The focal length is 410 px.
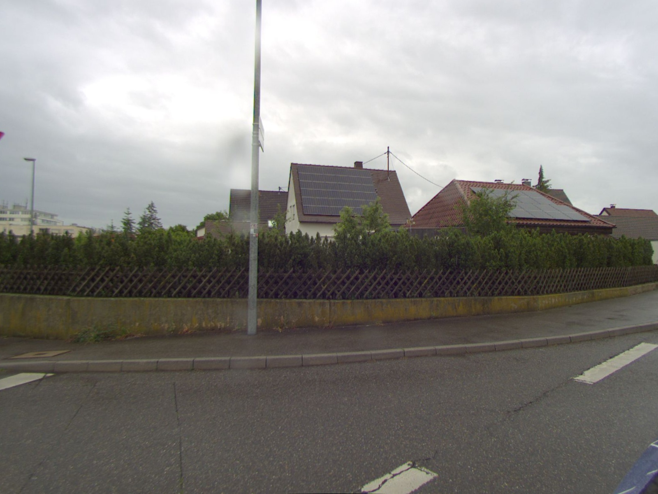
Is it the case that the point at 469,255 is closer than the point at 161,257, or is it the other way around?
the point at 161,257

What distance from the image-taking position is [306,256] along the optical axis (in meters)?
8.30

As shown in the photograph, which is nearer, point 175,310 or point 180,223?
point 175,310

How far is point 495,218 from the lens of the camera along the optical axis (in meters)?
13.8

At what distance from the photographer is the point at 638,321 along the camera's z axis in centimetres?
769

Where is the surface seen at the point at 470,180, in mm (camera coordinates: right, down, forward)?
(7743, -3505, 22154)

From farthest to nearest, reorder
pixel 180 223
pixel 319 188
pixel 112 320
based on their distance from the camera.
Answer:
pixel 180 223 → pixel 319 188 → pixel 112 320

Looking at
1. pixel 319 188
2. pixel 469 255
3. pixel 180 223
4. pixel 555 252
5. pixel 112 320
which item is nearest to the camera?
pixel 112 320

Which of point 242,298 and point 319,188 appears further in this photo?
point 319,188

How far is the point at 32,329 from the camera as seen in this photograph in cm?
813

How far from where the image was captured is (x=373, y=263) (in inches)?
331

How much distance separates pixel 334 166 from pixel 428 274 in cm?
2675

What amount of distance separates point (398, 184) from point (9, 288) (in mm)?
29474

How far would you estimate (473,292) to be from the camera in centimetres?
901

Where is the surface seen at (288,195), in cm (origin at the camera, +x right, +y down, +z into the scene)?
(-347, -430, 3538)

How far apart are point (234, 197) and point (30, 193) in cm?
2536

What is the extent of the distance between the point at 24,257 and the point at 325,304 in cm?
651

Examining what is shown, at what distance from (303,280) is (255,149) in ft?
8.67

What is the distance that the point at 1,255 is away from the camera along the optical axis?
8897 millimetres

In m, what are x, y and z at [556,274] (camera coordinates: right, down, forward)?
(5.49, 0.64, 9.77)

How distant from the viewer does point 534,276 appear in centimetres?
954

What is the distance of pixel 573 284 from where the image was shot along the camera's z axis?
10127 mm

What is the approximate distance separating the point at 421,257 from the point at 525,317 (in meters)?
2.42
